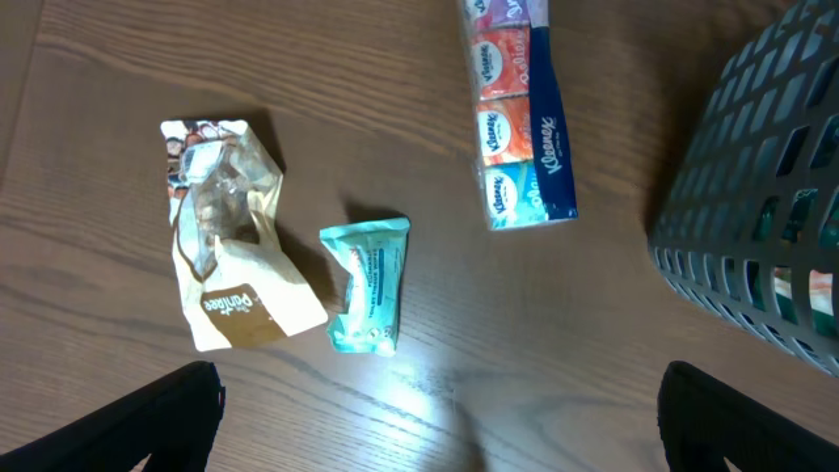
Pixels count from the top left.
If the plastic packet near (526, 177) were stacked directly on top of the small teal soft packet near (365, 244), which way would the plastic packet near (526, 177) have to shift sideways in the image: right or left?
left

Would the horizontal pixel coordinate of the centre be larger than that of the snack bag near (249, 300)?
yes

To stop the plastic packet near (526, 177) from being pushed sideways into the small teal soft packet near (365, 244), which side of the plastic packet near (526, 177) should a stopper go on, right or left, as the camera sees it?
left

